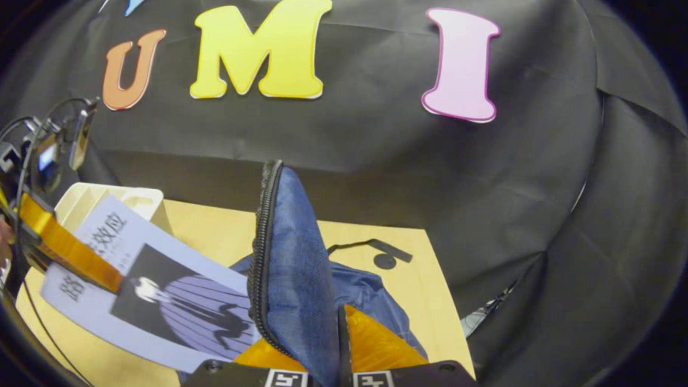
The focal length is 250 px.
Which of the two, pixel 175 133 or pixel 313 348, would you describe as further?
pixel 175 133

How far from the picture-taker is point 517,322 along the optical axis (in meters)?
0.676

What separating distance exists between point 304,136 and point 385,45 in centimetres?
31.6

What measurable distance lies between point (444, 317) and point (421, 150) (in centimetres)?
44.5

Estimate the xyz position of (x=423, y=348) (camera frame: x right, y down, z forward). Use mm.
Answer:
(160, 326, 369)

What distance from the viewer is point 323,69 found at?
0.505 m

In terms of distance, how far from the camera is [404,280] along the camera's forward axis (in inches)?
21.66

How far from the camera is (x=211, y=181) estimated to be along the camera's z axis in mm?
666

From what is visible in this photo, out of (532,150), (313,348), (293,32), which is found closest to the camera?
(313,348)

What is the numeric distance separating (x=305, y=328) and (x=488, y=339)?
3.939 ft

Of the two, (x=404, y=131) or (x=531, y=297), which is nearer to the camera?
(x=404, y=131)

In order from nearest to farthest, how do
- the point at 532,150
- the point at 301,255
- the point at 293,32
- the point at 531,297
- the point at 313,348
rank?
the point at 313,348 < the point at 301,255 < the point at 293,32 < the point at 532,150 < the point at 531,297

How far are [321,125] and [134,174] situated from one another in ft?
2.088

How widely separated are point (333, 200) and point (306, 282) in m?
0.599

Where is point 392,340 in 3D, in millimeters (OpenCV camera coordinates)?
(23, 73, 92)

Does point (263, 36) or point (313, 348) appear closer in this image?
point (313, 348)

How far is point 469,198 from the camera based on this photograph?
0.653 metres

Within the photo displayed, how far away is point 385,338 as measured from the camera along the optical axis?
0.094 m

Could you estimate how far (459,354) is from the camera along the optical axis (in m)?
0.349

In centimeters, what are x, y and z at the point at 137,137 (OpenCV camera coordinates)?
(-63.0, -22.1, 55.5)

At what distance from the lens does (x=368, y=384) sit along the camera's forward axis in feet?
0.179

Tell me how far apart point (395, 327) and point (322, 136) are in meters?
0.490

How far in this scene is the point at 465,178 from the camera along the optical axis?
621 millimetres
